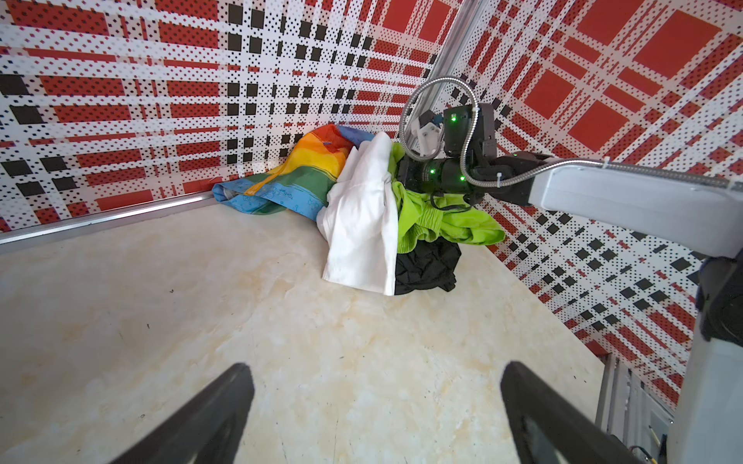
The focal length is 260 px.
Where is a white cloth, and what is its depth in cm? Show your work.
Position in the image: (357, 223)
Endpoints: (354, 147), (359, 288)
Span in pixels = √((359 − 354)² + (288 − 147)²) = 141 px
Real span ≈ 25.6 cm
Depth = focal length × real span / span in pixels = 260 × 25.6 / 141 = 47.2 cm
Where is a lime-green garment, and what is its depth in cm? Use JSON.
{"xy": [424, 223], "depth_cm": 45.5}
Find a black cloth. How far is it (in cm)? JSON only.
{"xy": [424, 268], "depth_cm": 51.5}
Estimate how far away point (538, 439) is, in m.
0.076
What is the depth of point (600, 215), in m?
0.311
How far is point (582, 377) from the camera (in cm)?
53.9
